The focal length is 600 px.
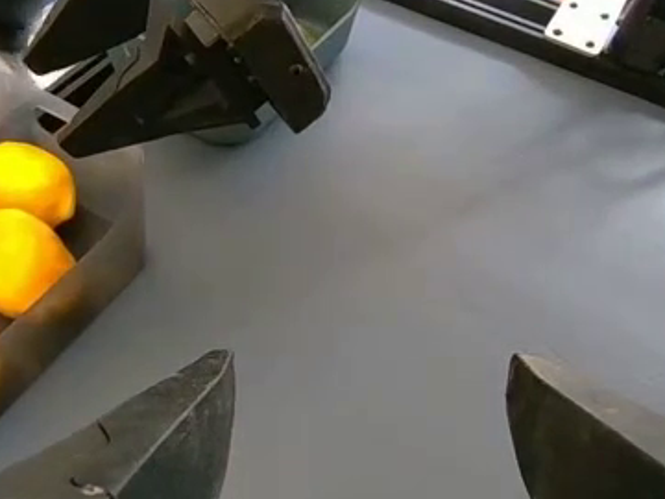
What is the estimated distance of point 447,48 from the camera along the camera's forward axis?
54.2 cm

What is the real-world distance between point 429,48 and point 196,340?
1.129 ft

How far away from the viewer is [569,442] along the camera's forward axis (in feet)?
0.272

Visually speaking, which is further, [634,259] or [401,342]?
[634,259]

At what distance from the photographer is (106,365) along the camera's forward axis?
12.87 inches

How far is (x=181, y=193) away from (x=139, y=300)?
0.292 feet

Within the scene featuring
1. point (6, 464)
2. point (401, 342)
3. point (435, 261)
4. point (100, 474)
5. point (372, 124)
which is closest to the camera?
point (100, 474)

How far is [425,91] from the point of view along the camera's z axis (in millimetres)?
503

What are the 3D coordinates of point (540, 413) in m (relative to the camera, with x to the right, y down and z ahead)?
(0.032, 0.025, 0.092)

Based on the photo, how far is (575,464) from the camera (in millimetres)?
81

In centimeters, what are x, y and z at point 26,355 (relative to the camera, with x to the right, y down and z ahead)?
(-15.7, 5.5, 29.9)

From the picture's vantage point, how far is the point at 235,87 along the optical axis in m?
0.235

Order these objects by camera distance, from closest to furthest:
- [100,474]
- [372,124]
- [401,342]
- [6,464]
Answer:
[100,474]
[6,464]
[401,342]
[372,124]

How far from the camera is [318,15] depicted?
516mm

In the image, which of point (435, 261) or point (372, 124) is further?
point (372, 124)

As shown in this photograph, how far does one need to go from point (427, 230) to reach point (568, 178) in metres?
0.127

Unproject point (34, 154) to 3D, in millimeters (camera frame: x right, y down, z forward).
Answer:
(-181, -57, 358)

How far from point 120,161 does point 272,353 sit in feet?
0.445

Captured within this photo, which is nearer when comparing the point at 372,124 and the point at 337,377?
the point at 337,377

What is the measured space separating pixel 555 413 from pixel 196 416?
52 mm

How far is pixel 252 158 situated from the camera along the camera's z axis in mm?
437

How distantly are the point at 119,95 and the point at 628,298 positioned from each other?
33.2 cm

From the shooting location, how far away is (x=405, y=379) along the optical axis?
340 millimetres
